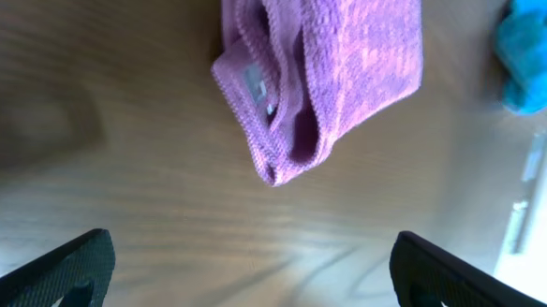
The purple cloth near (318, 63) — how far ahead of the fingertips along the approach axis in centimeters? 7
what's the in-plane offset to the purple cloth from the tool tip's line
I need it in centimeters. Positive means right and down. +3, -4
